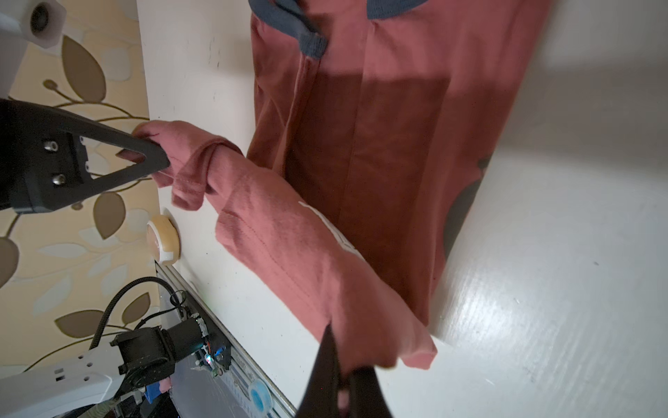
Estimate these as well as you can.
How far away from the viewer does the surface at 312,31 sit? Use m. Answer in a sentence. In camera coordinates, the surface at 312,31 has a depth of 0.196 m.
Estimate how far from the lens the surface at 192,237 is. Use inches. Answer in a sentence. Measured from the camera, the surface at 192,237 is 19.0 in away.
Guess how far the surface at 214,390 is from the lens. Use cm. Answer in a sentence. The range from the camera to the surface at 214,390 is 54.5 cm.
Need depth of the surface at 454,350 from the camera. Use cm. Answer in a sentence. In this image, the depth of the surface at 454,350 is roughly 18.1 cm.
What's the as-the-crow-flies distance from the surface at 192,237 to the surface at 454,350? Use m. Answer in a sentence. The vector from the surface at 192,237 to the surface at 454,350 has a length of 0.497 m.
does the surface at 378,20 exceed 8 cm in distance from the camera yes
